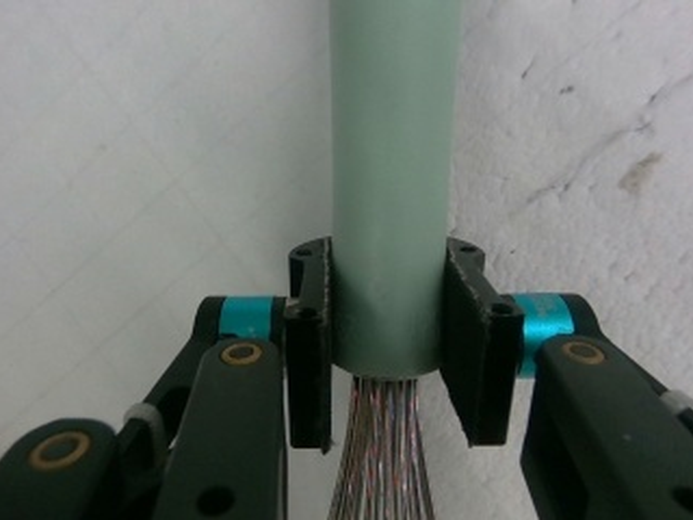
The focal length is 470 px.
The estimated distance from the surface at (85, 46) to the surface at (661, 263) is 14.6 cm.
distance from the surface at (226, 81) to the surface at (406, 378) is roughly 7.9 cm
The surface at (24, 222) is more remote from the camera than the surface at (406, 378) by 3.4 cm.
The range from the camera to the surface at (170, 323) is 11.7 cm.
